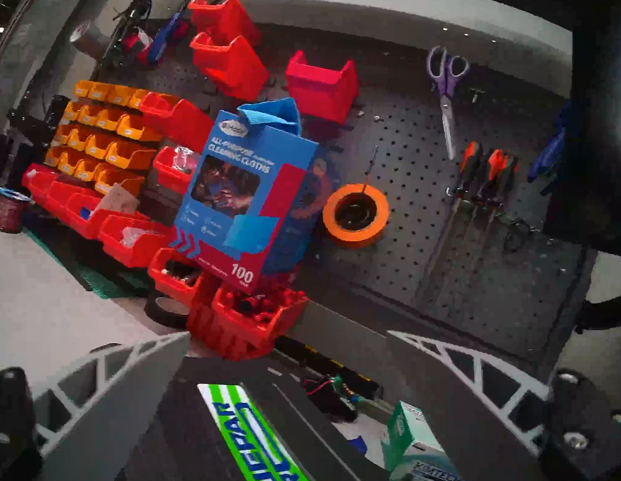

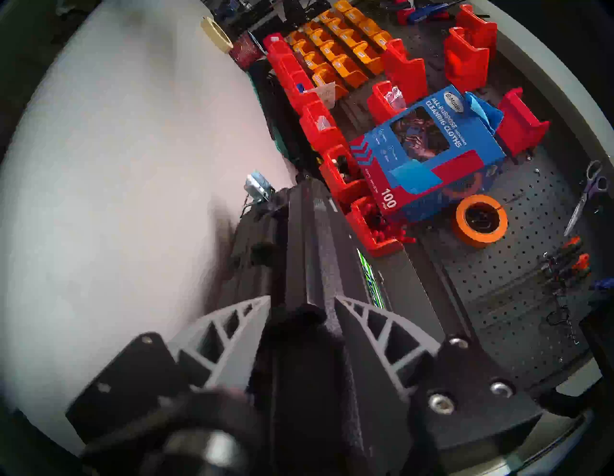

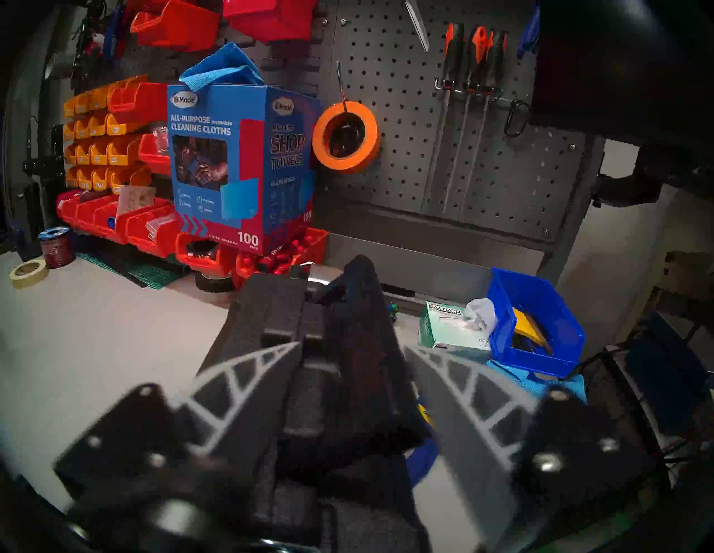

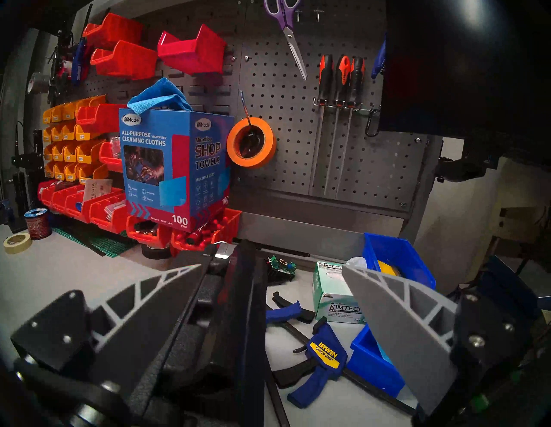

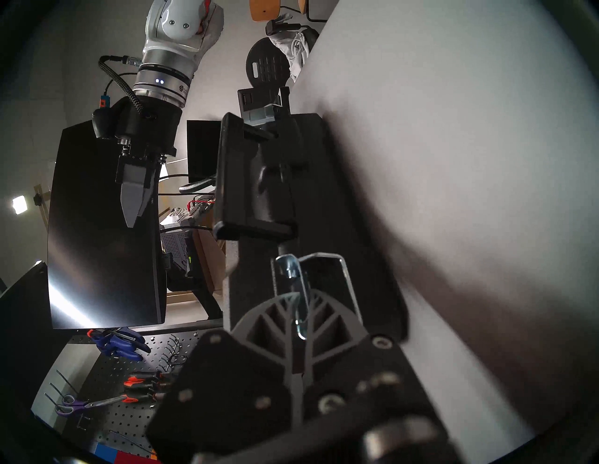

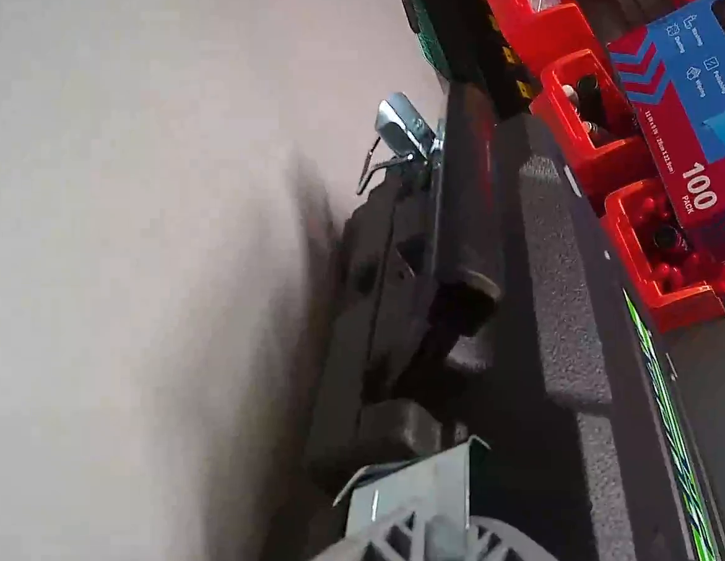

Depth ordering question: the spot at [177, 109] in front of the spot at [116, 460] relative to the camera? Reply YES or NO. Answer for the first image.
NO

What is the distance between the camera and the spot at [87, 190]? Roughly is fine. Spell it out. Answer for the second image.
One hundred thirty-six millimetres

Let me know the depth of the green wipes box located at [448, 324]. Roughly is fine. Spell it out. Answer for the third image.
Four hundred forty-eight millimetres

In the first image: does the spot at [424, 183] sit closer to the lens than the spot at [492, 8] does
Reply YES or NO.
YES

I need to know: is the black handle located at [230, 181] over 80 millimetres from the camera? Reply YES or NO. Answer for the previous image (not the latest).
YES

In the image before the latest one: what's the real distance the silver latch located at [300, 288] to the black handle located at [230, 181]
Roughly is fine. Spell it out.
Seventy-five millimetres

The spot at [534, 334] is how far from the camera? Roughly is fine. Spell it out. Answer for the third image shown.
Three hundred ninety-six millimetres

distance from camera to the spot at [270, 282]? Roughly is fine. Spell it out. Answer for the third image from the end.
Five hundred twenty-two millimetres

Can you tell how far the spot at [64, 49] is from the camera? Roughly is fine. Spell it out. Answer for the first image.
One thousand seventy-five millimetres

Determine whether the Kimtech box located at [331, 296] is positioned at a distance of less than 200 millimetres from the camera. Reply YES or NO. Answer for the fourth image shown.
NO

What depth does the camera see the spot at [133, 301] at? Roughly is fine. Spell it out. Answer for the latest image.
One hundred eighty-six millimetres

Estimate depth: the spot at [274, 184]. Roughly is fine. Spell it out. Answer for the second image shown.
Four hundred sixty millimetres

